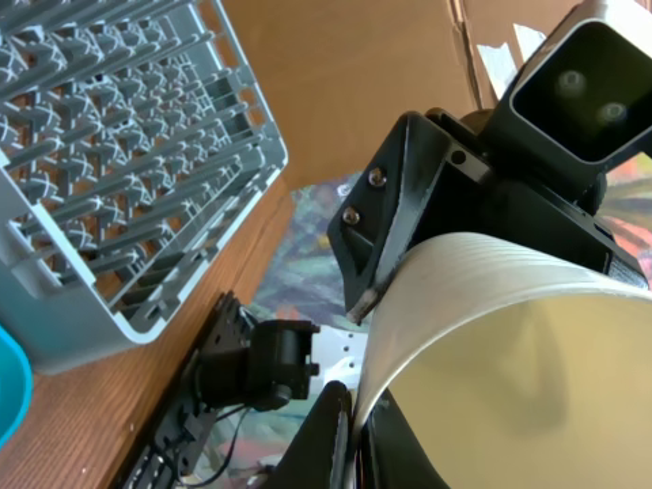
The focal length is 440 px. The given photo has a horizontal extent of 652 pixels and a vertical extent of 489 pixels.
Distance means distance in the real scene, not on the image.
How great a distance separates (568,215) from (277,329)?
0.359 metres

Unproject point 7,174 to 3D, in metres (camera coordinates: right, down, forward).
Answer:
(-0.208, -0.046, 0.302)

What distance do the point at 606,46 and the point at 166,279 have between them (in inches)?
16.50

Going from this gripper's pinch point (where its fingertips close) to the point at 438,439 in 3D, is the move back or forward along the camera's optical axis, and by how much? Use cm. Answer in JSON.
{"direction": "forward", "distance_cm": 3.5}

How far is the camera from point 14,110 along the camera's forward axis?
0.407m

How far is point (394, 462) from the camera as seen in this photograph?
0.197ft

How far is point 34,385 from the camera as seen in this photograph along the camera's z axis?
0.375 meters

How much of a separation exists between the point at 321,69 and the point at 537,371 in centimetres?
79.6

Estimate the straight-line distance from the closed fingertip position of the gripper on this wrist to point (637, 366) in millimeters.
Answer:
75

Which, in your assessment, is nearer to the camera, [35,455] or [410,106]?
[35,455]

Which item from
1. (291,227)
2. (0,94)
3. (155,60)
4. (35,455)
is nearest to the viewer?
(35,455)

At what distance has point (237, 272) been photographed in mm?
693

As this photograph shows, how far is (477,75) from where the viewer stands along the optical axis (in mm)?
793

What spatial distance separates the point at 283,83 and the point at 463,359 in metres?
0.808

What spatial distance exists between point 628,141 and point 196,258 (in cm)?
42.0

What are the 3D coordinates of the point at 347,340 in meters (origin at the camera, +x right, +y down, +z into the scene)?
(0.024, 0.105, 0.483)

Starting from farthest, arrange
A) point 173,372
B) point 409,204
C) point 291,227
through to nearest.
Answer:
point 291,227, point 173,372, point 409,204

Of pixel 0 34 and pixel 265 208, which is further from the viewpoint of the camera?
pixel 265 208

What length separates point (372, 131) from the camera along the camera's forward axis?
872 mm

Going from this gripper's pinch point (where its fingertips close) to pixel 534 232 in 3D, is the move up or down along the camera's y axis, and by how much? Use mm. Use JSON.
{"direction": "up", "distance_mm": 39}

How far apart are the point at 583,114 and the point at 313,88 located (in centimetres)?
75.4

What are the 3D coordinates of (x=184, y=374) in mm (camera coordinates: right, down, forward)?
(-160, 147, 509)

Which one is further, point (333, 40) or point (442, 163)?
point (333, 40)

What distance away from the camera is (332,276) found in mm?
1072

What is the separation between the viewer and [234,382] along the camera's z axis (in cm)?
47.9

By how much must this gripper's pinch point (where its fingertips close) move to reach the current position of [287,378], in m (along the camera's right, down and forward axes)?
(-0.044, 0.101, 0.354)

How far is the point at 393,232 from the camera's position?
0.143 metres
